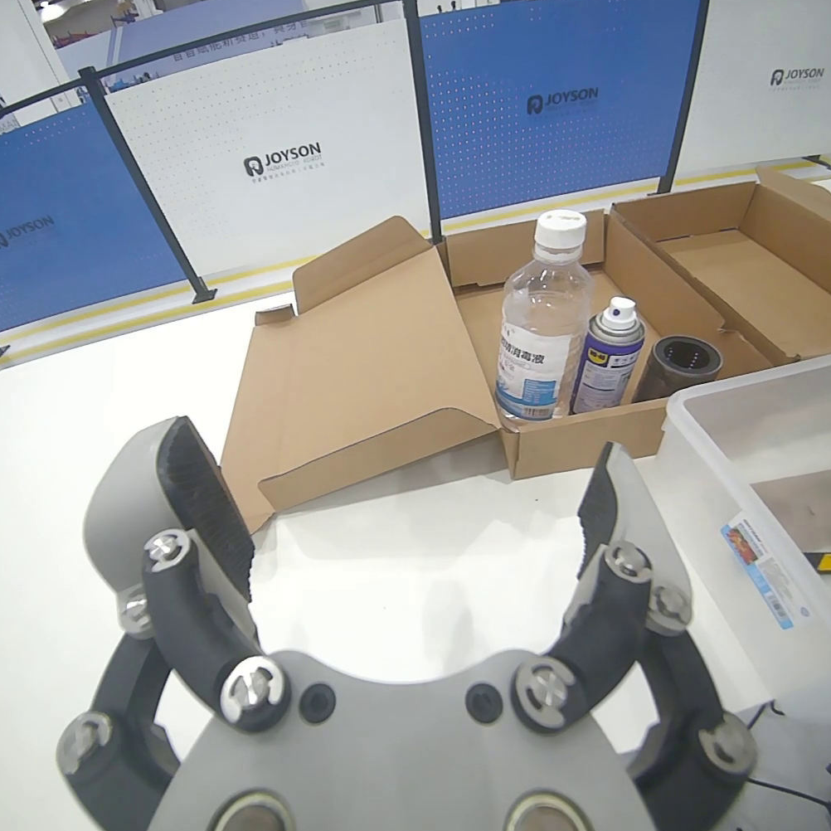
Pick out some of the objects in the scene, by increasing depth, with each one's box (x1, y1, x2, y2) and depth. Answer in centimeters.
- clear plastic bottle: [496, 210, 593, 424], 26.9 cm
- blue spray can: [571, 296, 644, 414], 29.8 cm
- black cylinder: [633, 336, 722, 402], 31.9 cm
- open cardboard box: [221, 211, 770, 532], 39.7 cm

